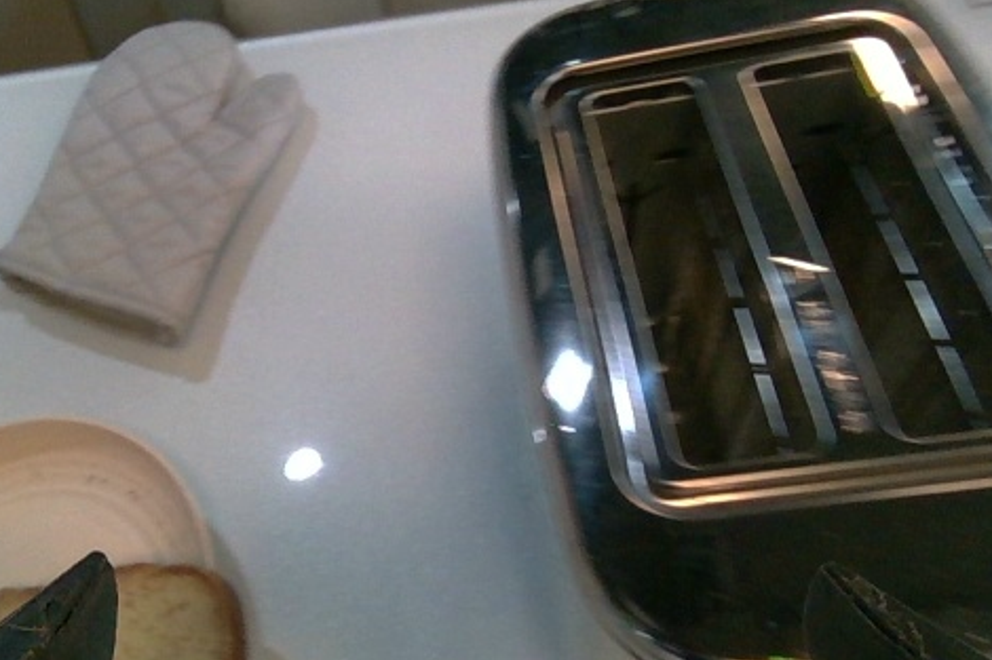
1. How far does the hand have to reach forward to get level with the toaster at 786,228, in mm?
158 mm or so.
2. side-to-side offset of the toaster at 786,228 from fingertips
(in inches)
Maybe 4.1 in to the right.
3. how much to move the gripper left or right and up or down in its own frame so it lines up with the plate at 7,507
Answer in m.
The in-plane displacement from the gripper axis to the plate at 7,507 amounts to 0.210 m to the left and 0.198 m down.
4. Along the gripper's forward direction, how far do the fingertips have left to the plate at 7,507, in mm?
276 mm in the pointing direction.
